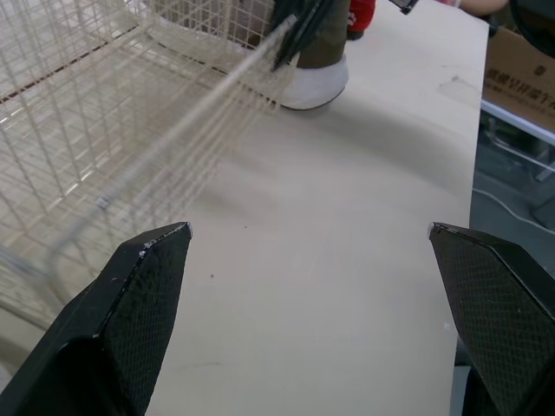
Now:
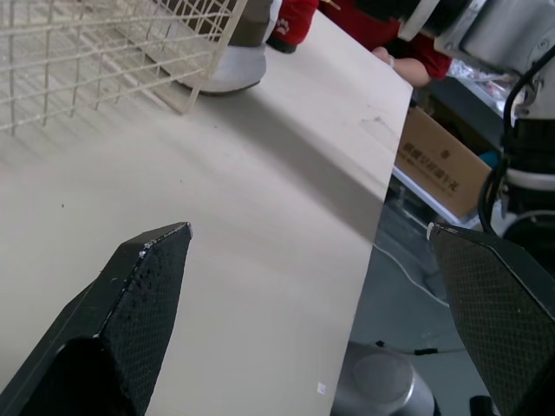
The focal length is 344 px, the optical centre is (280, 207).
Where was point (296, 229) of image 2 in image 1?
[402, 207]
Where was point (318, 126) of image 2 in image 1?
[400, 105]
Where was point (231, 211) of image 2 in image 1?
[349, 204]
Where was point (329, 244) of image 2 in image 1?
[431, 214]
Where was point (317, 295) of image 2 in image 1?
[430, 258]
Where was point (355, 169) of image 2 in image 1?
[442, 137]
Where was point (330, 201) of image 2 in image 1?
[425, 175]
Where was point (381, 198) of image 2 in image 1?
[471, 160]
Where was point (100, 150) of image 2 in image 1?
[251, 180]
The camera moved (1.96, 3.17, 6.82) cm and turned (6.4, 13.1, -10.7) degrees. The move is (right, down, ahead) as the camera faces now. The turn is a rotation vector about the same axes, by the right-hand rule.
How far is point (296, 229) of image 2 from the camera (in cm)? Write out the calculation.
Same point in image 1: (402, 207)
Lens distortion: small
Corrected for the turn = (402, 207) rotated by (-6.4, -13.1, 10.7) degrees = (314, 259)
Shift in y = 259 − 229 = 30 px
Pixels from centre = 259 − 207 = 52 px
Depth = (focal length × move down − pixels from centre × move ahead) / shift = (344 × 3.17 − 52 × 6.82) / 30 = (1090.48 − 354.64) / 30 = 735.84 / 30 = 24.5 cm
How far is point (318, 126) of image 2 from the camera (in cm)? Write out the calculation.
Same point in image 1: (400, 105)
Lens distortion: small
Corrected for the turn = (400, 105) rotated by (-6.4, -13.1, 10.7) degrees = (327, 165)
Shift in y = 165 − 126 = 39 px
Pixels from centre = 165 − 207 = -42 px
Depth = (focal length × move down − pixels from centre × move ahead) / shift = (344 × 3.17 − (-42) × 6.82) / 39 = (1090.48 − (-286.44)) / 39 = 1376.92 / 39 = 35.3 cm
